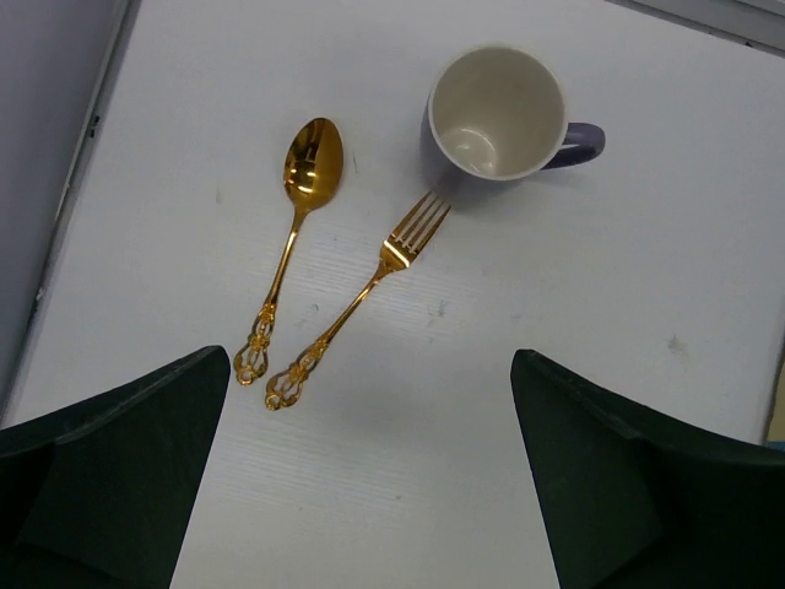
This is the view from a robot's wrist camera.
In the image, should the purple mug at (497,111) move up or down to reach the gold fork at (362,288)?
down
Is the end effector offset to the right relative to the gold spoon at (288,252)?
yes
In comparison with the gold fork at (362,288), is the purple mug at (497,111) positioned left or right in the photo?
right
